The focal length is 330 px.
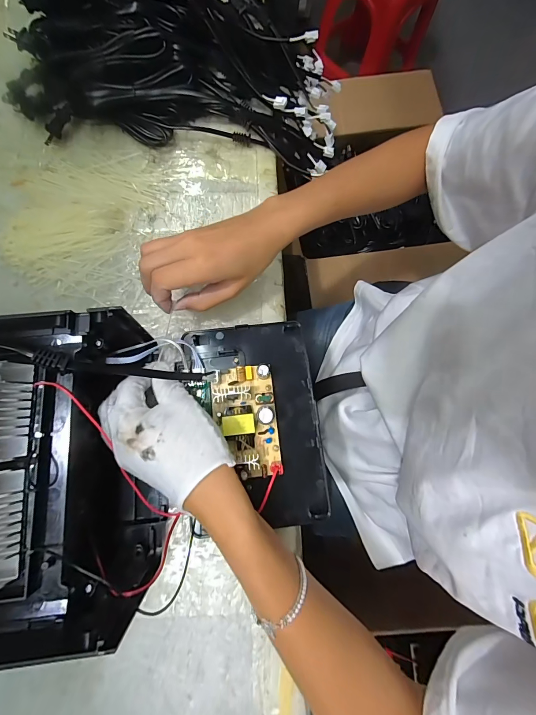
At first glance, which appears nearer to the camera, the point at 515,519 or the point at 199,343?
the point at 515,519

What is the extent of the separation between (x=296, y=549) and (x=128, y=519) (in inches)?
6.30

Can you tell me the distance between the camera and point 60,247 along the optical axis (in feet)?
1.136

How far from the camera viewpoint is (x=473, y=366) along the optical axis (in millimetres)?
273

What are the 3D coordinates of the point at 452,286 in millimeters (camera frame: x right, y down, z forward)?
(159, -65, 292)

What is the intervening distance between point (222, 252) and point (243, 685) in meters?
0.362

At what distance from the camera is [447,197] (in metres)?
0.335

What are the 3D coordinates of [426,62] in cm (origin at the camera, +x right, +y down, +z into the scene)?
(78.7, -147.8, 150.4)

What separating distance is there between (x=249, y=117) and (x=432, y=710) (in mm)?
573

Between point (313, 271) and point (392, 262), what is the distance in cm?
16.6

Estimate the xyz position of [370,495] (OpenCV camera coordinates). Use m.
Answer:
(0.132, 0.175, 0.475)

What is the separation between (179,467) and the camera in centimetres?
23.9

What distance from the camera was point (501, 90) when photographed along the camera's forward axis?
1567mm

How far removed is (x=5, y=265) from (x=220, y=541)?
36.1cm

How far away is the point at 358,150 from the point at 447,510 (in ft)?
2.596

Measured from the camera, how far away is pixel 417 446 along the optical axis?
328 millimetres

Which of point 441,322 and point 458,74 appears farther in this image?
point 458,74

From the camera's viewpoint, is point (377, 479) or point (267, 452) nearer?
point (267, 452)

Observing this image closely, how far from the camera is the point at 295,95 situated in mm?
438

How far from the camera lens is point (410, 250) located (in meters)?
0.695

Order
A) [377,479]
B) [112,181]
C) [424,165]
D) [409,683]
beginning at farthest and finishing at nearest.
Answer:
1. [377,479]
2. [112,181]
3. [424,165]
4. [409,683]

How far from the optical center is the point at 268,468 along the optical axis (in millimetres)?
319

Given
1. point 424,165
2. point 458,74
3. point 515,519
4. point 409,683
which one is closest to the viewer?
point 515,519
